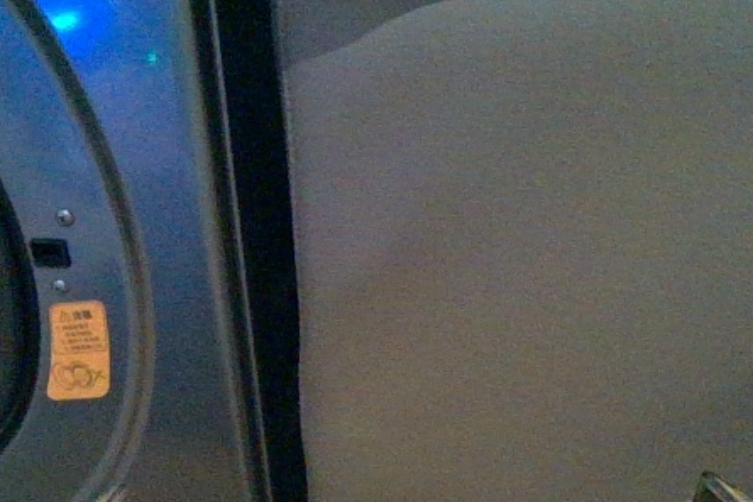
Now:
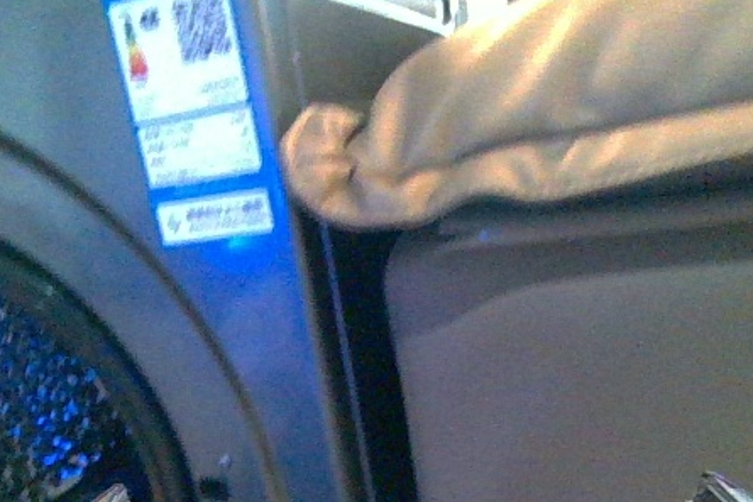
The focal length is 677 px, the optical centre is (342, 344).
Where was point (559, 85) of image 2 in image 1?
out of view
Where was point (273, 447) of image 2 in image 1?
[131, 193]
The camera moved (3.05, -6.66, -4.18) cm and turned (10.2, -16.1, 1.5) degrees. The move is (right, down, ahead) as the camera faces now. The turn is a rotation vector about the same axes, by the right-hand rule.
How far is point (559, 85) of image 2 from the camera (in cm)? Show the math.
In image 1: out of view, so can't triangulate
Estimated depth ≈ 26.9 cm
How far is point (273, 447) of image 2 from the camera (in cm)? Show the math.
In image 1: (131, 193)
Lens distortion: small
Corrected for the turn = (131, 193) rotated by (-10.2, 16.1, -1.5) degrees = (328, 323)
Disparity in y = 323 − 447 = -124 px
Pixels from centre = 323 − 344 = -21 px
Depth = (focal length × move down − pixels from centre × move ahead) / disparity = (677 × (-6.66) − (-21) × (-4.18)) / (-124) = (-4508.82 − 87.78) / (-124) = -4596.6 / (-124) = 37.1 cm
